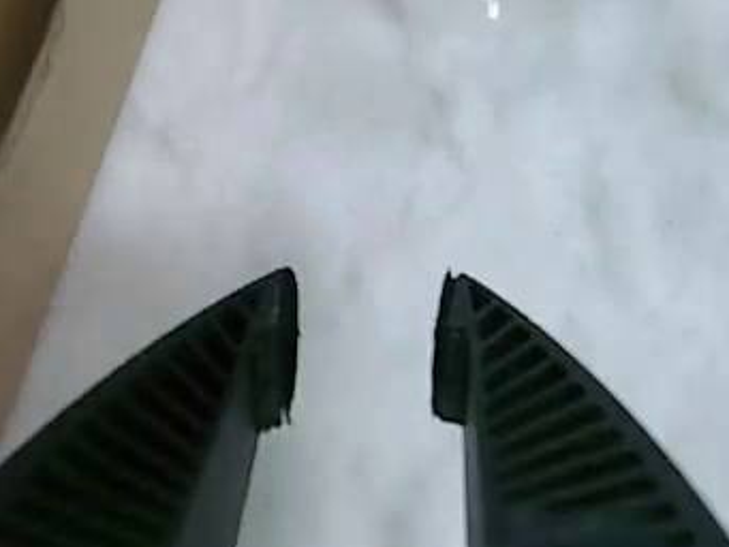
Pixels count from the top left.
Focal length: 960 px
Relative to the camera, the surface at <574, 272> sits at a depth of 172 millimetres.
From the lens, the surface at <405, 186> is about 175 millimetres away.
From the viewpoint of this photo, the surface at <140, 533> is 92 millimetres away.
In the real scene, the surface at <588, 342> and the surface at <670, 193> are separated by 32 millimetres, point to point.
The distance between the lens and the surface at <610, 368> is 170 millimetres.
